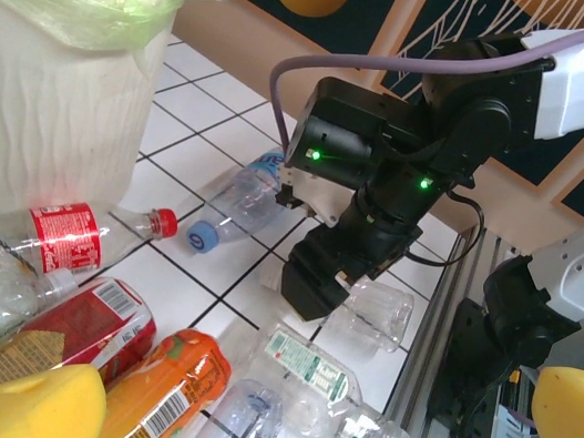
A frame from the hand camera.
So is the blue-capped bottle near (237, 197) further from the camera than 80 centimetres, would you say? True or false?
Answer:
False
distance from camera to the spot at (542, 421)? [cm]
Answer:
It's roughly 8.8 centimetres from the lens.
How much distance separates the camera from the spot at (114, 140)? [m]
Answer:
The camera is 0.401 metres from the spot at (114, 140).
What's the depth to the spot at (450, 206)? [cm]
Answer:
Depth: 77.4 centimetres.
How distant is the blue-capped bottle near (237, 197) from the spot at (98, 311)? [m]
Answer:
Somewhere around 0.201 metres.
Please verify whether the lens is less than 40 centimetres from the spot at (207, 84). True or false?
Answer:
False
